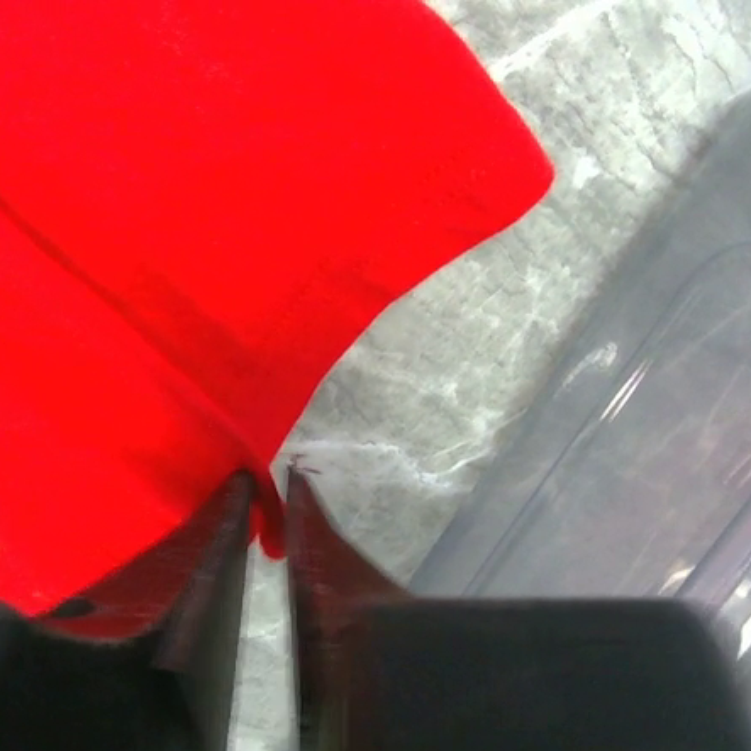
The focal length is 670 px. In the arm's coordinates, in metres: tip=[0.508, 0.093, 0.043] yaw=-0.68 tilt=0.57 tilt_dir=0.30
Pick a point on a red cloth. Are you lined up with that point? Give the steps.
Red cloth: at (63, 250)
Where the gripper would land: (241, 445)
Offset right in the picture ≈ -0.036 m
Offset up in the picture ≈ 0.051 m
Picture right, in the arm's axes = (cos(yaw), sin(yaw)) = (cos(-0.68), sin(-0.68)) = (0.778, -0.629)
Picture up, in the arm's axes = (-sin(yaw), cos(yaw)) = (0.629, 0.778)
Move = offset right × picture right + offset up × picture up = -0.036 × (0.778, -0.629) + 0.051 × (0.629, 0.778) = (0.004, 0.062) m
Target = tip + move = (0.508, 0.093) + (0.004, 0.062) = (0.512, 0.155) m
Length of the move = √(0.004² + 0.062²) = 0.062 m
Lined up (within 0.02 m)? 0.062 ≥ 0.02, so no
